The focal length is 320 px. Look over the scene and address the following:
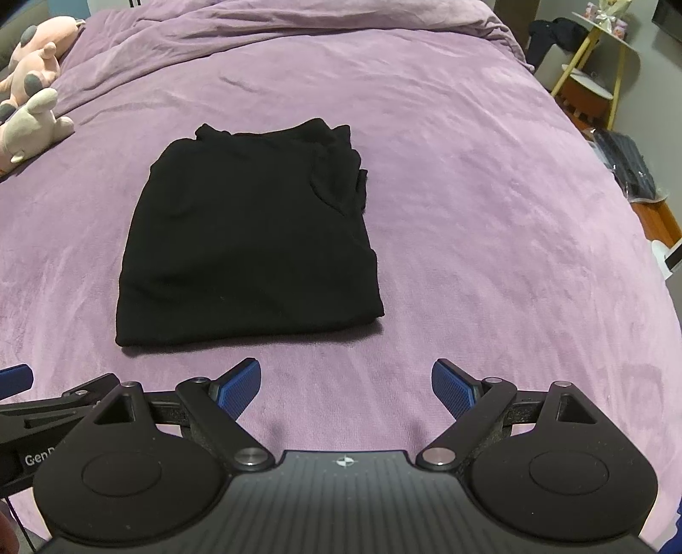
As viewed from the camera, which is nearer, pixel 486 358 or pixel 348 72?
pixel 486 358

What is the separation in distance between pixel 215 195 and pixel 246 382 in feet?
0.730

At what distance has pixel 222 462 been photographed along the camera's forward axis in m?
0.057

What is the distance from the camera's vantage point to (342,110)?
0.396m

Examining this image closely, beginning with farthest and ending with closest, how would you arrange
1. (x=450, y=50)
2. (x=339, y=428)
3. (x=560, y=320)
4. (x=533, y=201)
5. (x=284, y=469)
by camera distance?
(x=450, y=50), (x=533, y=201), (x=560, y=320), (x=339, y=428), (x=284, y=469)

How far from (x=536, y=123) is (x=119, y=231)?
614 mm

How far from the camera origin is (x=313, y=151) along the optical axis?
0.322 metres

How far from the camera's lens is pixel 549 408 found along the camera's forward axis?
0.226 feet

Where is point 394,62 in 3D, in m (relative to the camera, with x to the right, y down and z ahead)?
(0.093, -0.434, 0.489)

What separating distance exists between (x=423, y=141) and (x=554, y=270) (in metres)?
0.222

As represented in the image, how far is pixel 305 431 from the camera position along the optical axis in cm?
20.2

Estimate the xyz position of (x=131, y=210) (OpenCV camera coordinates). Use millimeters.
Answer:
(-257, -95, 311)

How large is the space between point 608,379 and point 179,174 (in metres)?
0.461

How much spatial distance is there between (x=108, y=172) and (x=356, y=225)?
0.399 m

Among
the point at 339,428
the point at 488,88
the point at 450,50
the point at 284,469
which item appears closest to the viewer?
the point at 284,469

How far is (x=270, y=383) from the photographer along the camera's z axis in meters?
0.219

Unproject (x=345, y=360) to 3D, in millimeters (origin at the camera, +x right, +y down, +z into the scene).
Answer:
(1, 51, 227)

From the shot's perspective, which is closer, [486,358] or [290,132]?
[486,358]

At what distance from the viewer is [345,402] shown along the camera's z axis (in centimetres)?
21.2

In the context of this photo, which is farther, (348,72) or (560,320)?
(348,72)

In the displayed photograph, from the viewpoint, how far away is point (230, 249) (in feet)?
0.773

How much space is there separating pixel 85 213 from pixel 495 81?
729mm

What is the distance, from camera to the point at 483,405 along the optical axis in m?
0.075
